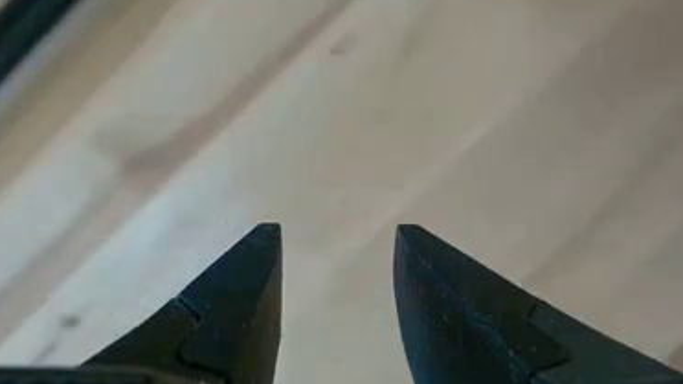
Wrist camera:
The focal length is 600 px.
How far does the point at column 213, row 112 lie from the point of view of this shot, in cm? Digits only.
28.6

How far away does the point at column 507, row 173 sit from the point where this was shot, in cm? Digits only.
28.9

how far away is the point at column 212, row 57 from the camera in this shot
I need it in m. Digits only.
0.282

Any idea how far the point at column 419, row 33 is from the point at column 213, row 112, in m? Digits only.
0.106

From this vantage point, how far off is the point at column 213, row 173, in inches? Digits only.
11.4

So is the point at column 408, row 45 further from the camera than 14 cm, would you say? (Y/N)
Y.

